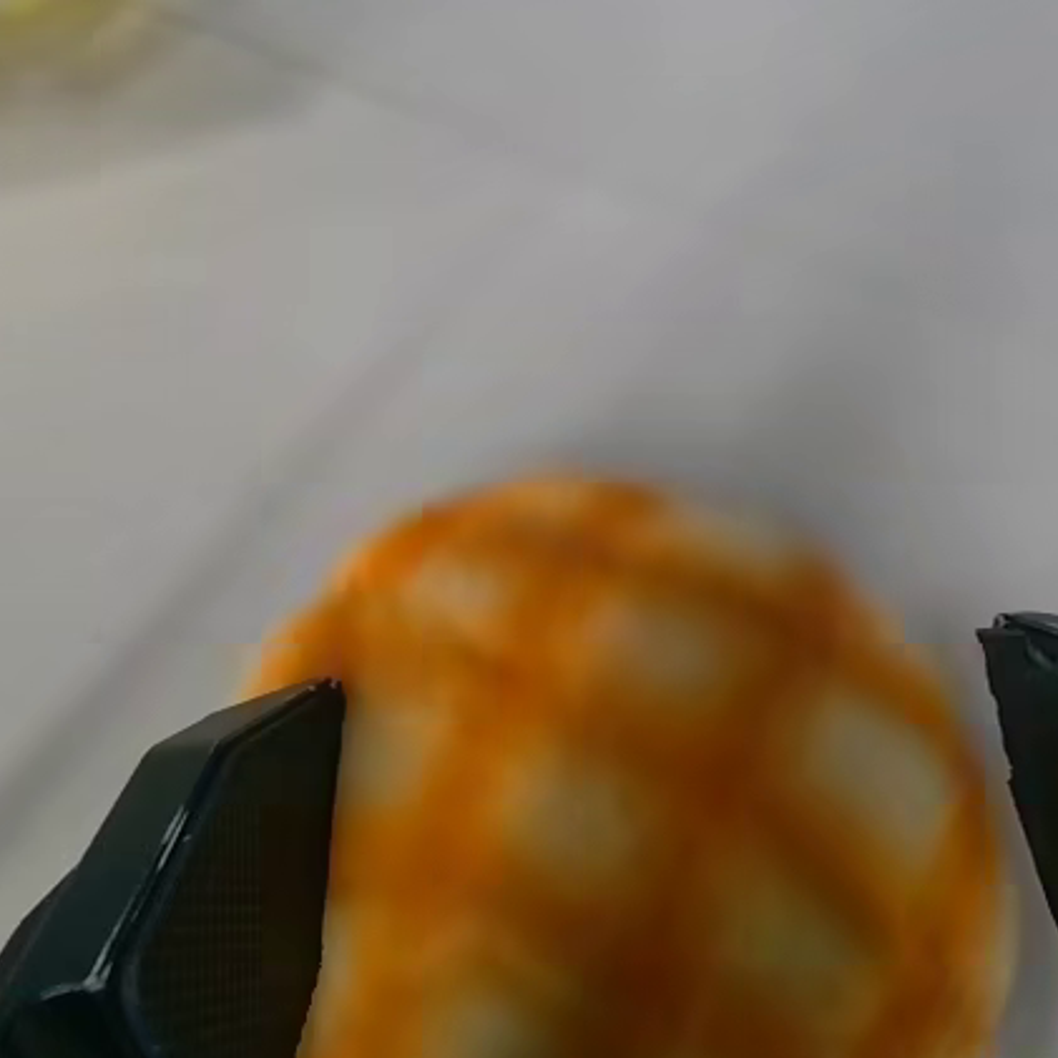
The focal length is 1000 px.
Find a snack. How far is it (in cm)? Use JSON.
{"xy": [634, 802], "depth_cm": 8.4}
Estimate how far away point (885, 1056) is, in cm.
8.2
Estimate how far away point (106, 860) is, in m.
0.067
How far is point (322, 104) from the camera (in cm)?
17.7
